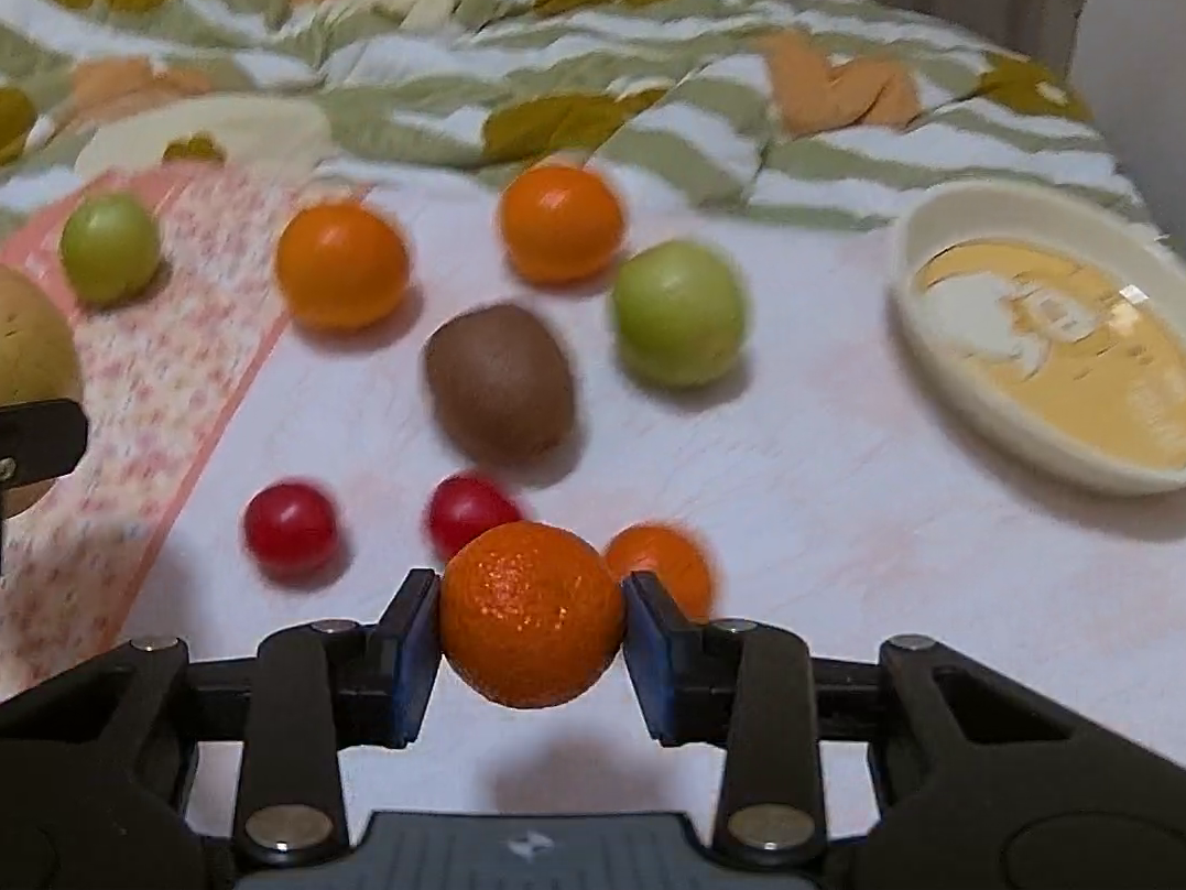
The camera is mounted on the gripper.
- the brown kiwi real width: 5 centimeters
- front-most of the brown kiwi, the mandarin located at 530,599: the mandarin
